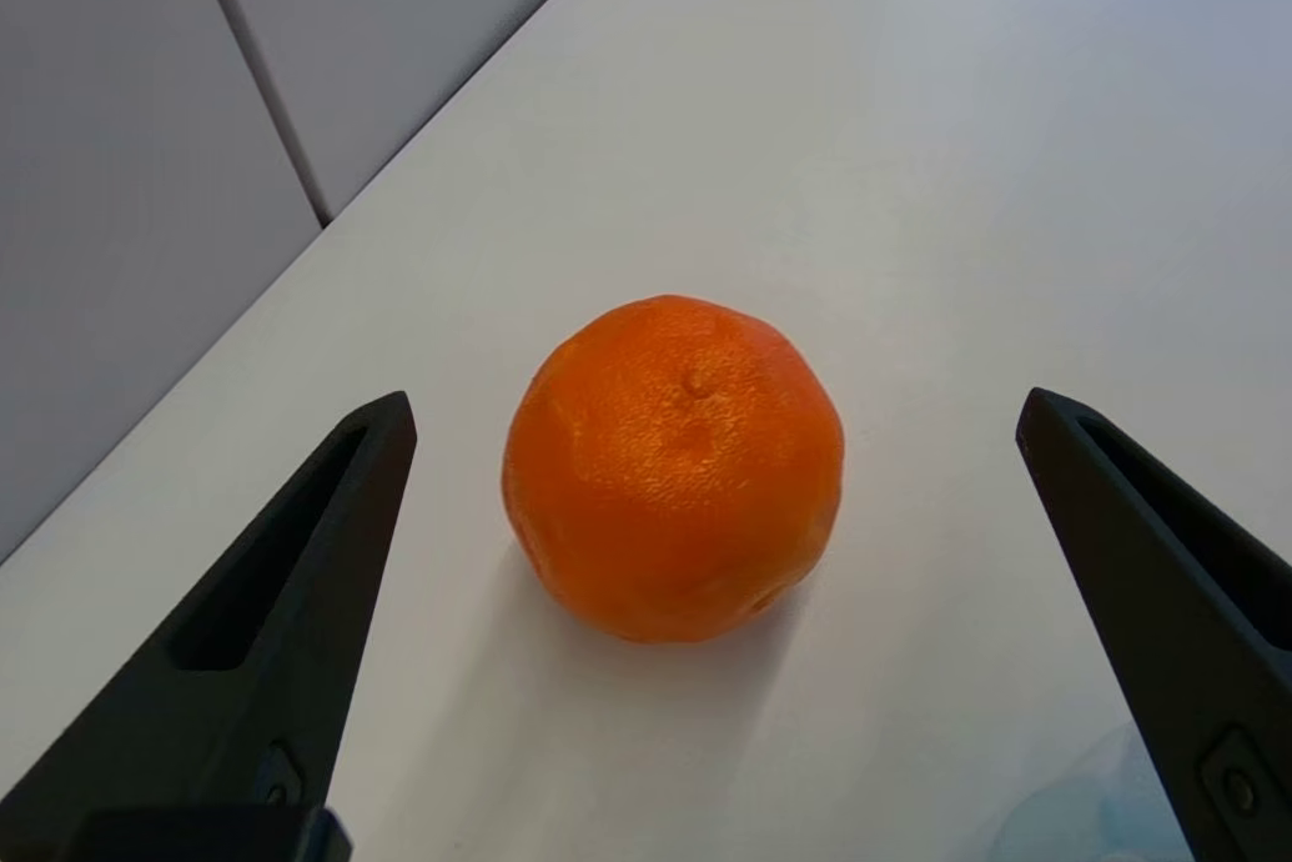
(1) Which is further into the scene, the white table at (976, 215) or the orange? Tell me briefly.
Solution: The white table lies farther out.
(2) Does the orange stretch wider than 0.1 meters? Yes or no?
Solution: no
